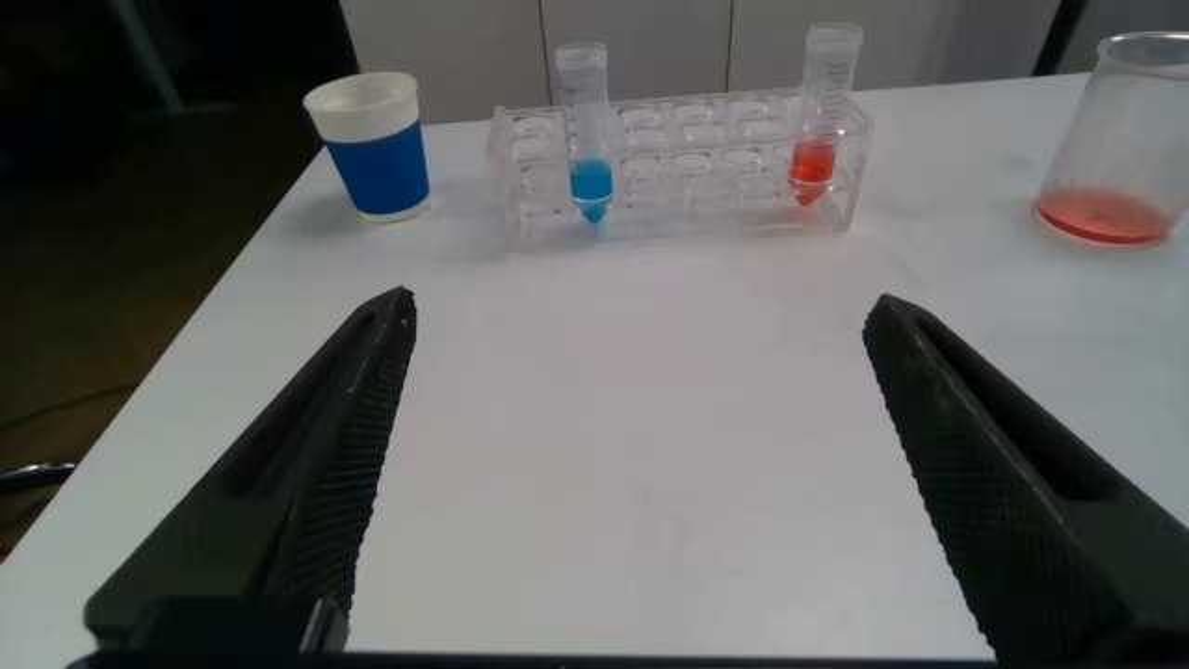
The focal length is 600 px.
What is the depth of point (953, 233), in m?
0.395
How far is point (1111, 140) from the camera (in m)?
0.344
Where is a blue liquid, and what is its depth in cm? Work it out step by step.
Location: (591, 186)
Endpoints: (591, 158), (591, 222)
Apparent size = 222 - 158 = 64 px
Actual size: about 4.2 cm
Distance from the camera = focal length * actual size / apparent size = 600 * 4.2 / 64 = 39.4 cm
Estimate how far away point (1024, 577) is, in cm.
7.4
